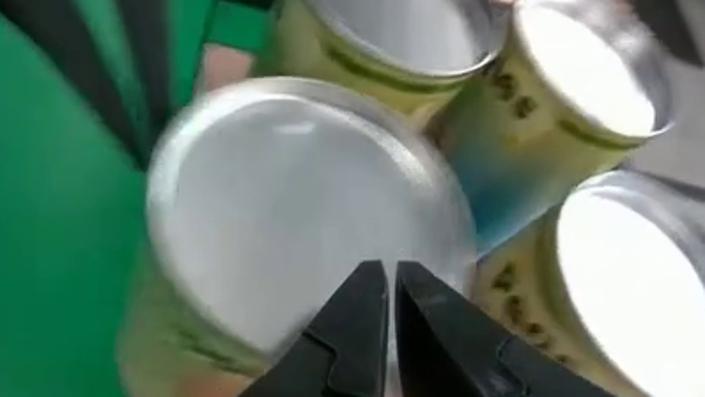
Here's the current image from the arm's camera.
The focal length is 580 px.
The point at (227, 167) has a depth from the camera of 11.9 cm.
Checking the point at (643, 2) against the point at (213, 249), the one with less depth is the point at (213, 249).
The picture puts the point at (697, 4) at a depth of 293.0 cm.
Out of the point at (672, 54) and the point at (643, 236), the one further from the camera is the point at (672, 54).
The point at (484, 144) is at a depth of 20.2 cm.
